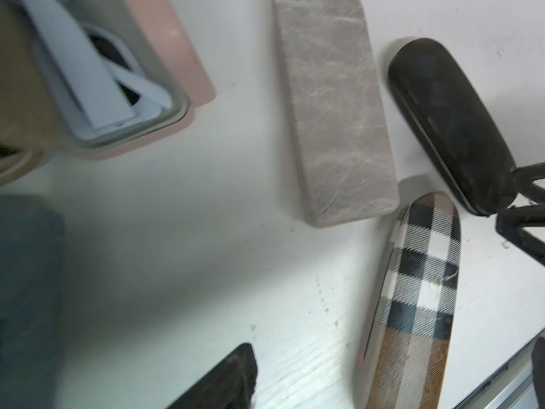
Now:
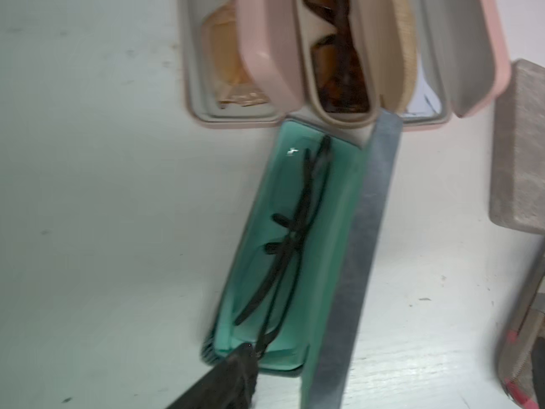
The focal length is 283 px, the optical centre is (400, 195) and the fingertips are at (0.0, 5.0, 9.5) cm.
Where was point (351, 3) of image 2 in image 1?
out of view
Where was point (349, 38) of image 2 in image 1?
out of view
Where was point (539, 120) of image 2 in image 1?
[328, 71]
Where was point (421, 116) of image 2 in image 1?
[137, 123]
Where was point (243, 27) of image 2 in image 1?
out of view
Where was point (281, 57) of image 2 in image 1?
out of view
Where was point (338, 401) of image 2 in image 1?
out of view
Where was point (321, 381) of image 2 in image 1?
out of view
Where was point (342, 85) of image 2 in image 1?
out of view
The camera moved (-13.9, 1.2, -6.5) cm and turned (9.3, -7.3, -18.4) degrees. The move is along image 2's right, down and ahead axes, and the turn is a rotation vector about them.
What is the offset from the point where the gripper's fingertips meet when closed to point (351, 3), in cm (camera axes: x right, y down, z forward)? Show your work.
Same point in image 1: out of view, so can't triangulate
Depth ≈ 23.6 cm
Right of the camera ≈ -4.0 cm
Down from the camera ≈ -14.9 cm
Offset = (right, down, depth) - fingertips = (-4.0, -14.9, 23.6) - (0.0, 5.0, 9.5) = (-4.0, -19.9, 14.1) cm
Between the fingers? no
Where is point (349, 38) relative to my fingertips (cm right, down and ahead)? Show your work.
Same point in image 1: out of view, so can't triangulate
Depth ≈ 23.2 cm
Right of the camera ≈ -4.2 cm
Down from the camera ≈ -12.0 cm
Offset = (right, down, depth) - fingertips = (-4.2, -12.0, 23.2) - (0.0, 5.0, 9.5) = (-4.2, -17.0, 13.7) cm
Between the fingers? no
